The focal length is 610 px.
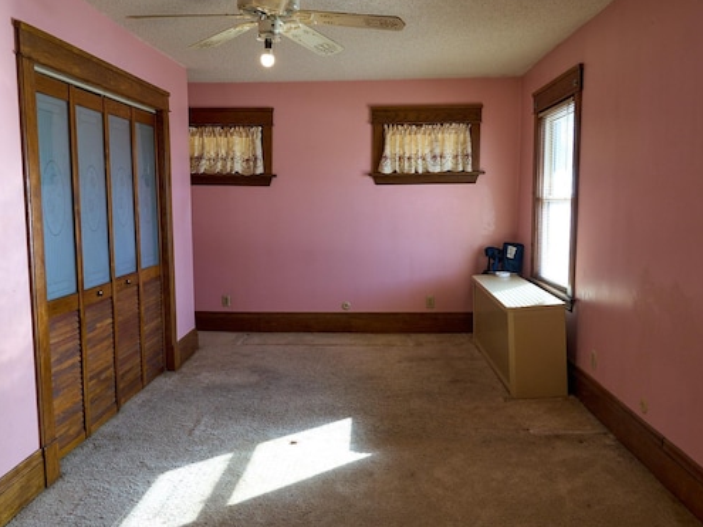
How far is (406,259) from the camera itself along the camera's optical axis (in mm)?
5918

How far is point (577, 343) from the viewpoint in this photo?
4061 millimetres

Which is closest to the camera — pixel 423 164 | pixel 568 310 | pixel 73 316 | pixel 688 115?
pixel 688 115

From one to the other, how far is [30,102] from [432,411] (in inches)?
110

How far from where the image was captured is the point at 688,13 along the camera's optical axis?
2.71 meters

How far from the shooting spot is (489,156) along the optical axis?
18.9 feet

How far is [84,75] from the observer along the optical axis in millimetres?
3275

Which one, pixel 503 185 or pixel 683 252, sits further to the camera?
pixel 503 185

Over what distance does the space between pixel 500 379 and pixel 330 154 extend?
8.81 ft

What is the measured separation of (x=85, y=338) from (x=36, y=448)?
72 centimetres

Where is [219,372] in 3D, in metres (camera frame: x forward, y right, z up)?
(4.63, -1.02, -0.84)

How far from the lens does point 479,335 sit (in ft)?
17.3

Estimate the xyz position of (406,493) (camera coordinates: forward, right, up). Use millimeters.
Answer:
(2753, 251, -1046)

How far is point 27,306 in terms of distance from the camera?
2722mm

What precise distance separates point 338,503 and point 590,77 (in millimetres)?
2963

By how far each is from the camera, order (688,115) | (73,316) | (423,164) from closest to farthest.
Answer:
(688,115), (73,316), (423,164)

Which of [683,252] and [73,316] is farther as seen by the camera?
[73,316]

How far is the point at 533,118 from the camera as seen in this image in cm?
524

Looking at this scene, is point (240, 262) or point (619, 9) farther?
point (240, 262)

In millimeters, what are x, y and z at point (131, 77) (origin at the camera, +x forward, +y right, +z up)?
(3908, -1424, 1202)

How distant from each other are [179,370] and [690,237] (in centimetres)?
357

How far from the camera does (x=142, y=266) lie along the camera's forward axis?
422cm

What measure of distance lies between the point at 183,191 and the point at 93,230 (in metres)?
1.51
